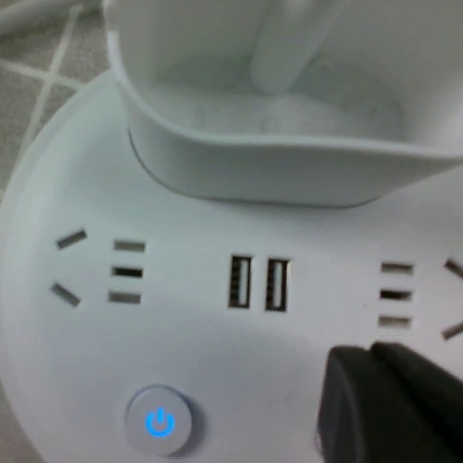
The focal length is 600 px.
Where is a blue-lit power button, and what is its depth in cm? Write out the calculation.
Location: (158, 418)
Opposite edges: (125, 420), (191, 420)
Span in pixels = 191 - 125 = 66 px
Actual span ~ 1.5 cm
Depth = focal length * actual span / span in pixels = 600 * 1.5 / 66 = 13.6 cm
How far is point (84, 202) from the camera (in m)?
0.147
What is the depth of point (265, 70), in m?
0.136
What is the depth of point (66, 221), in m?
0.147
